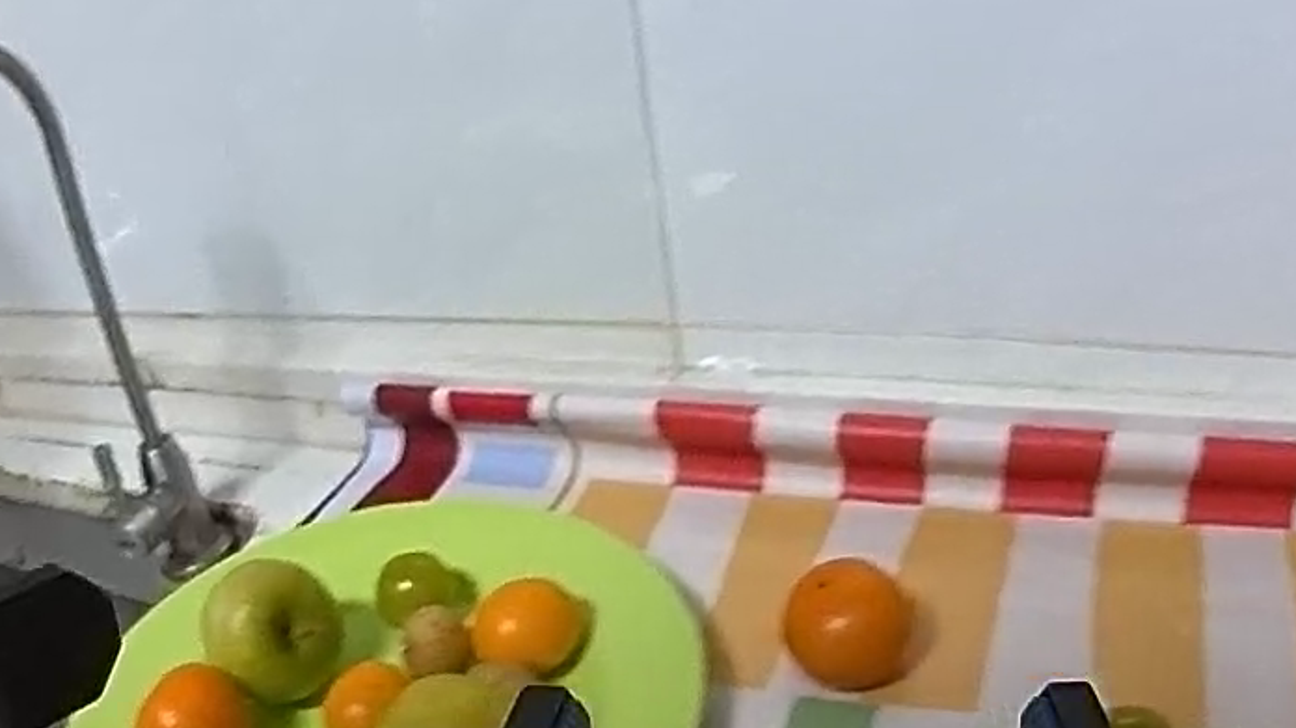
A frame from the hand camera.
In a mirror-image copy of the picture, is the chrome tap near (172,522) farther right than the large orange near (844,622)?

yes

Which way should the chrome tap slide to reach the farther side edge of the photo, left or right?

right

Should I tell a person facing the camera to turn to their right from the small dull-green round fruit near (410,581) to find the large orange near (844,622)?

no

